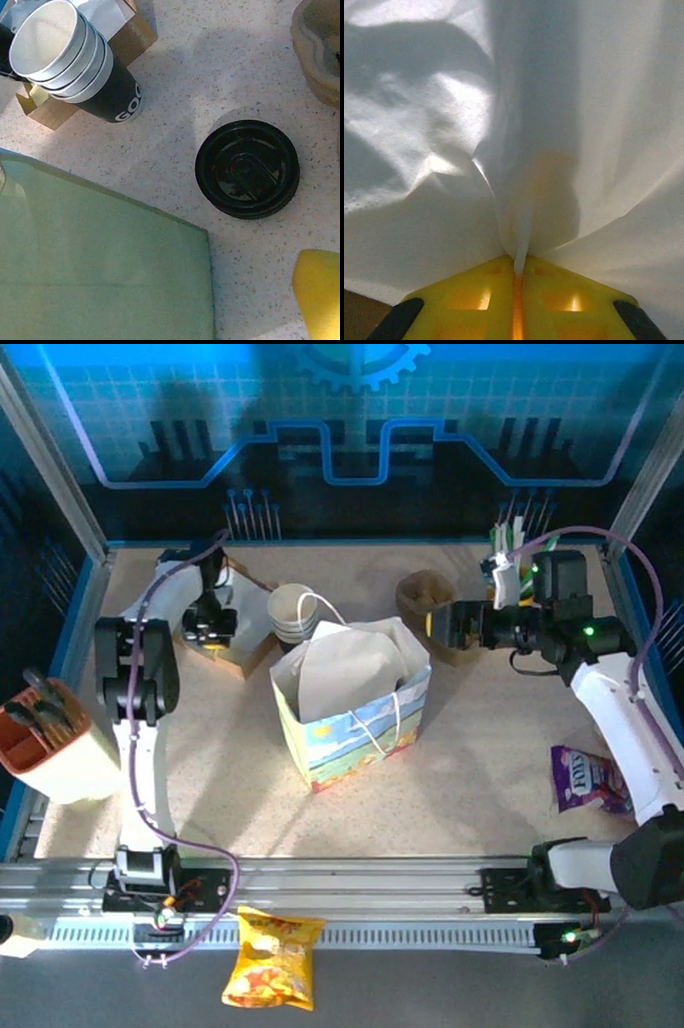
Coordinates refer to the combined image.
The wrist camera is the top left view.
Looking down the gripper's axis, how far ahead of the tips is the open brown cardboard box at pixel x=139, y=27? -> 41.3 cm
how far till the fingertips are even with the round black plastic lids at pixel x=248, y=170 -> 21.4 cm
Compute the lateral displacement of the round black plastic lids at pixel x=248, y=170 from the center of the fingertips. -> right by 11.6 cm
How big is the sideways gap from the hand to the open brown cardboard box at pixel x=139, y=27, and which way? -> right by 1.9 cm
